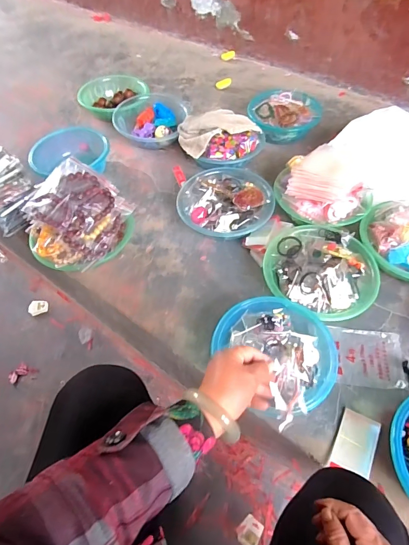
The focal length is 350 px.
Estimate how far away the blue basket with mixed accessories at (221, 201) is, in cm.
90.7
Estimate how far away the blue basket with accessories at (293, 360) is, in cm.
67.3
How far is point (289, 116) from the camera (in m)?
1.10
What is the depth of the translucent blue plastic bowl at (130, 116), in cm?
113.9
